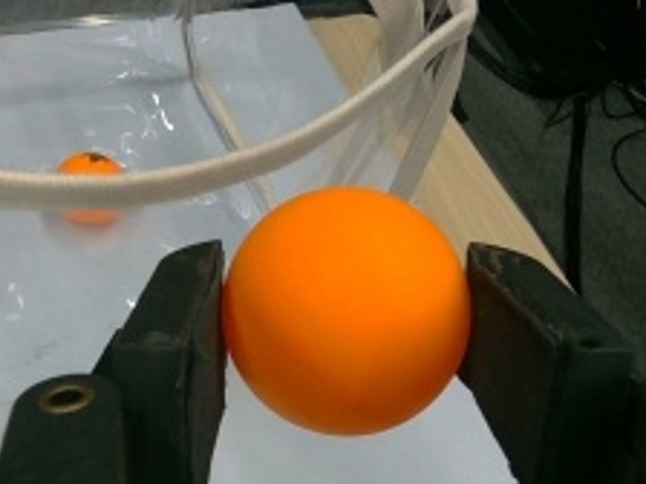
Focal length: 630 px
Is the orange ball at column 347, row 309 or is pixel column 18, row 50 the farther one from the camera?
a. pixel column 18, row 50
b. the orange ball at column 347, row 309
a
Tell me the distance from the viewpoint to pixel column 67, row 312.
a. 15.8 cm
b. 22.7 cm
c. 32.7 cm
c
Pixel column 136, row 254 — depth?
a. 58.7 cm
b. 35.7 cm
b
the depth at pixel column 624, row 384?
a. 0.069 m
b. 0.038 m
a
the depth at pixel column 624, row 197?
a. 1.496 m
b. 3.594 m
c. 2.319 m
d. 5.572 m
a
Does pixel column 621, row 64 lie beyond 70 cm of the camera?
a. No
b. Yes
b
